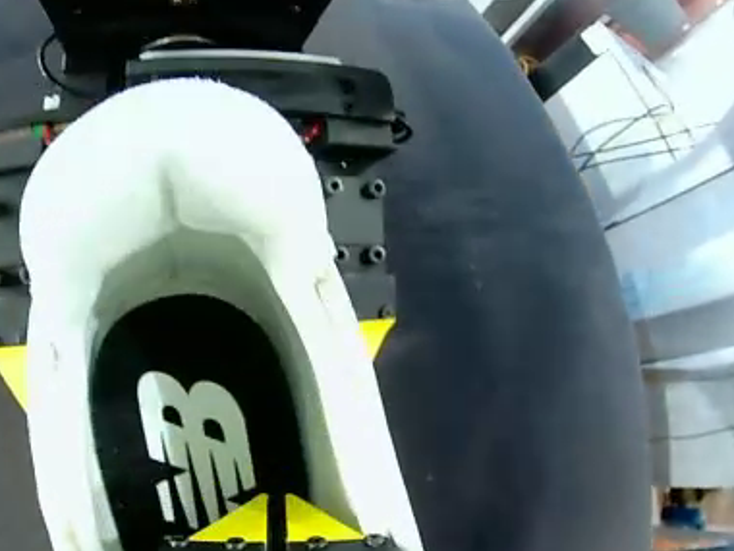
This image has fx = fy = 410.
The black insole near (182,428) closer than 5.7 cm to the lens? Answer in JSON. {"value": false}
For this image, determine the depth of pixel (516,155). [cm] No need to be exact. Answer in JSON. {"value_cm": 28}
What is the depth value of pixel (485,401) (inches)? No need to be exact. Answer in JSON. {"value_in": 8}
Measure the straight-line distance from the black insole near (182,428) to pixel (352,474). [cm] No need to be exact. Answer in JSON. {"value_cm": 5}
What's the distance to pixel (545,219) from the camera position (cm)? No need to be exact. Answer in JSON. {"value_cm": 27}
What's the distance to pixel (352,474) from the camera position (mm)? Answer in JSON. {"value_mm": 82}
